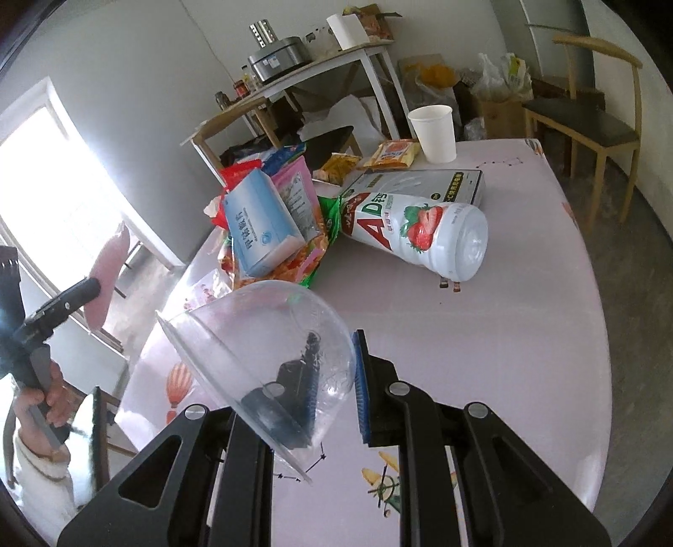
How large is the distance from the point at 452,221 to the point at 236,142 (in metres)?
2.089

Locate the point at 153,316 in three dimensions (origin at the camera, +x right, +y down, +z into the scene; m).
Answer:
(-1.292, 0.266, 1.510)

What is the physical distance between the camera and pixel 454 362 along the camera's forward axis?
0.171 m

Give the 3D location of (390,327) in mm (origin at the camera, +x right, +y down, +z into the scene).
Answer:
(49, 42, 218)

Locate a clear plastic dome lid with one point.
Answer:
(253, 349)

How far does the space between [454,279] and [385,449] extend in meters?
0.139

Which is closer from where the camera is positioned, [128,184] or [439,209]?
[439,209]

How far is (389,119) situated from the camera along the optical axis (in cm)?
90.9

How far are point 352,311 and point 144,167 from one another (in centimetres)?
203.1

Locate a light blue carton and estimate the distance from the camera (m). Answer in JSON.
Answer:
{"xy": [260, 227], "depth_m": 0.282}

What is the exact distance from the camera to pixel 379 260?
275 millimetres

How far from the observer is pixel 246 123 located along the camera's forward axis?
1.675 meters

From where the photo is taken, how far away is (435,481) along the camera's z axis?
4.1cm

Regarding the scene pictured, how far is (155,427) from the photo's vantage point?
24.2 centimetres

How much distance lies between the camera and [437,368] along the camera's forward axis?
0.176m

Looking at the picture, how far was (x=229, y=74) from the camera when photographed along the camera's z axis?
188.5 cm

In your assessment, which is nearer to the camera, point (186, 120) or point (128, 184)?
point (128, 184)

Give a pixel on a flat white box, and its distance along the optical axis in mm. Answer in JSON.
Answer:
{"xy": [424, 182], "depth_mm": 286}

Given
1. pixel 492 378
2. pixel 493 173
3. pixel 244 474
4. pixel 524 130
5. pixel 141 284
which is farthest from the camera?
pixel 141 284

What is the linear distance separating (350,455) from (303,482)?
45 mm
